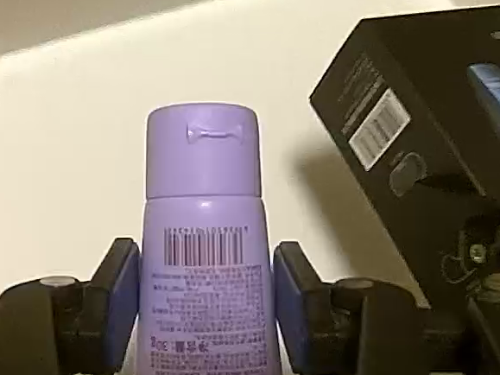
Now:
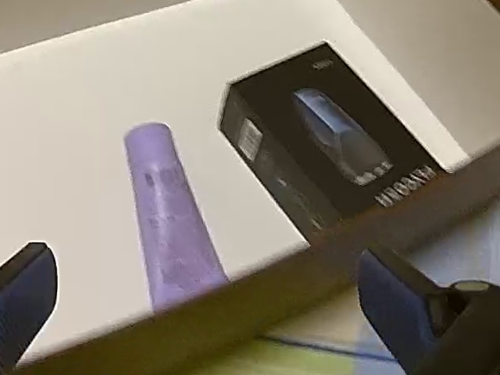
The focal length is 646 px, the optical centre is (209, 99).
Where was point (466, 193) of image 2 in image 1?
out of view
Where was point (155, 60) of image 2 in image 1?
[212, 82]
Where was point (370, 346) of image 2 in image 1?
out of view
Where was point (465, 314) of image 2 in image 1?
on the gripper
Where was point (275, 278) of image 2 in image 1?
out of view
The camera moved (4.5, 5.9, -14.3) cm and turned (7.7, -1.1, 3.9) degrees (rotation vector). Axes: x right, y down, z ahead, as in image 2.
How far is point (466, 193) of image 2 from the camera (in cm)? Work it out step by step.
Same point in image 1: out of view, so can't triangulate
Depth by eye: about 31.8 cm
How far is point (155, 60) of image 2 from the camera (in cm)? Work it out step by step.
Same point in image 1: (212, 82)
Lens distortion: small
With the camera's turn undone = (212, 82) rotated by (-7.7, 1.1, -3.9) degrees = (226, 168)
Shift in y = 168 - 60 = 108 px
Pixels from centre = 168 - 99 = 69 px
Depth = (focal length * move down - pixels from centre * move ahead) / shift = (646 * 5.9 - 69 * (-14.3)) / 108 = (3811.4 - (-986.7)) / 108 = 4798.1 / 108 = 44.4 cm
